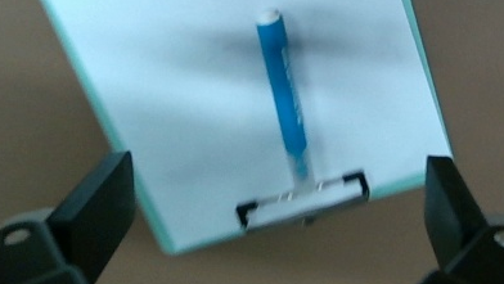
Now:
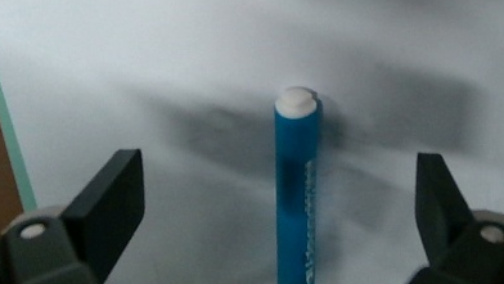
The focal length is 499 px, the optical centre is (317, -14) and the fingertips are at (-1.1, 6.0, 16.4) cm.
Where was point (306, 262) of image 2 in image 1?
[295, 111]
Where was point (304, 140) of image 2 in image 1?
[277, 37]
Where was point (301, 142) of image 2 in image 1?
[275, 38]
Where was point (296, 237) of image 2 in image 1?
[285, 95]
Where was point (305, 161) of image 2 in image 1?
[280, 49]
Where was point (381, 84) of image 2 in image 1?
out of view
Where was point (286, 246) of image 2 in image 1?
[280, 102]
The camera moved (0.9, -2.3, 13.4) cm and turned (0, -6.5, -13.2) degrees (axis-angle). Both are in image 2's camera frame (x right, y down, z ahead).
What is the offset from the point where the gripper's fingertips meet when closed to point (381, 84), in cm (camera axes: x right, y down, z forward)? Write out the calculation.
Match in image 1: out of view, so can't triangulate
Depth by eye ≈ 18.3 cm
Right of the camera = (x - centre x) * depth / focal length = (381 - 317) * 18.3 / 499 = 2.3 cm
Down from the camera = (y - centre y) * depth / focal length = (84 - (-14)) * 18.3 / 499 = 3.6 cm
Offset = (right, down, depth) - fingertips = (2.3, 3.6, 18.3) - (-1.1, 6.0, 16.4) = (3.4, -2.4, 1.9) cm
Between the fingers? no
